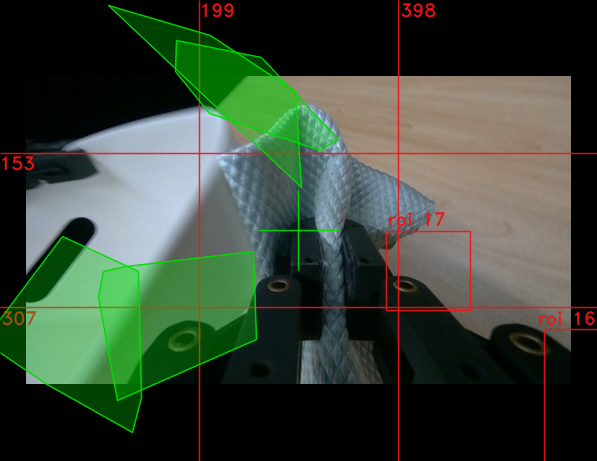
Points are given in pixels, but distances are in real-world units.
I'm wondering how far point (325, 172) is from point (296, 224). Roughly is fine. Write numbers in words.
two centimetres
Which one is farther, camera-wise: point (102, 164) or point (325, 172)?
point (102, 164)
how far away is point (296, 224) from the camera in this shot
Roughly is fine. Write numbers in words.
eleven centimetres
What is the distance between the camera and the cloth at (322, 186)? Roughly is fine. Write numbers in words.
eleven centimetres
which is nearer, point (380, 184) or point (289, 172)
point (289, 172)
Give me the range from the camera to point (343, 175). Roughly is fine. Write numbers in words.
ten centimetres
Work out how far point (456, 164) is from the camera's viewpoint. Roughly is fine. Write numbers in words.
twenty-one centimetres
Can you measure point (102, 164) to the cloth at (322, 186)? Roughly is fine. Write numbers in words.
twenty-two centimetres
